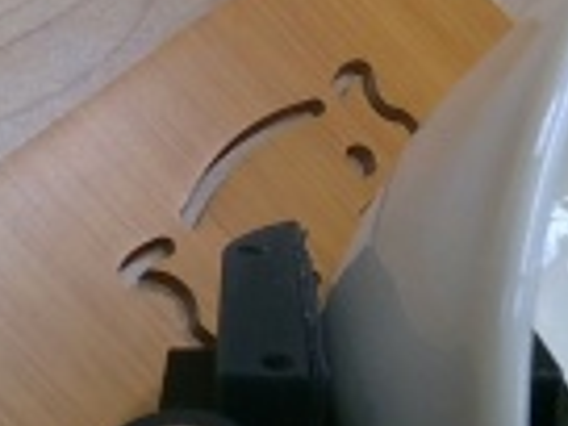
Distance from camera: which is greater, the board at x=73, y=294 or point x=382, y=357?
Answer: board at x=73, y=294
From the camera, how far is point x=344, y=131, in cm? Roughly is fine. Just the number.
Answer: 16
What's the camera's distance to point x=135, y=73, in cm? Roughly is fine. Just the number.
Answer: 14
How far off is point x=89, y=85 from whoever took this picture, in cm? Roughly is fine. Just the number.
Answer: 14
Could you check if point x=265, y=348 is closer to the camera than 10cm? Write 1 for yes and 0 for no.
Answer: 1
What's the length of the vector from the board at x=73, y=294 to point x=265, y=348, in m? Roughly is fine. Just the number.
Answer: 0.05
